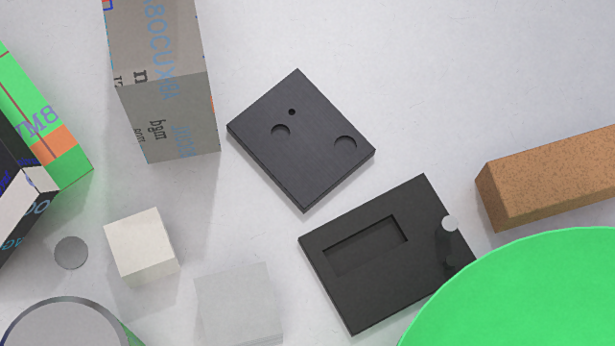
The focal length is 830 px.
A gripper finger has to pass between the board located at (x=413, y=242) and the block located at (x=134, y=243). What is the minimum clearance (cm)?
8.3 cm

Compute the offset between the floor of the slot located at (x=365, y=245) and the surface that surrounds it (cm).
0.7 cm

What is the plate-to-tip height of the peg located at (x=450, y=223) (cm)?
2.7 cm

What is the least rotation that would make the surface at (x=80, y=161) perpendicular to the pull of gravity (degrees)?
90 deg

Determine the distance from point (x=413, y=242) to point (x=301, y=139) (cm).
10.6 cm

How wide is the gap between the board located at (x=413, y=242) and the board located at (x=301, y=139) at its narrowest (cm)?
1.5 cm

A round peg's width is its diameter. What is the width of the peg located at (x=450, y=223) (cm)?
1.1 cm

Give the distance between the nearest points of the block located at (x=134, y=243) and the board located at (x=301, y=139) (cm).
7.8 cm

